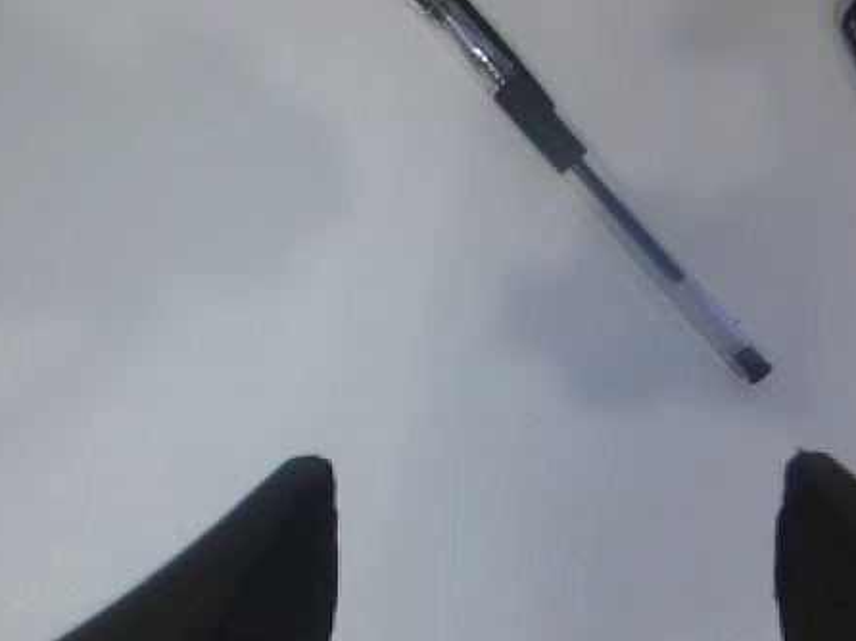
end effector tip to the pen near [440, 2] distance (cm) = 18.8
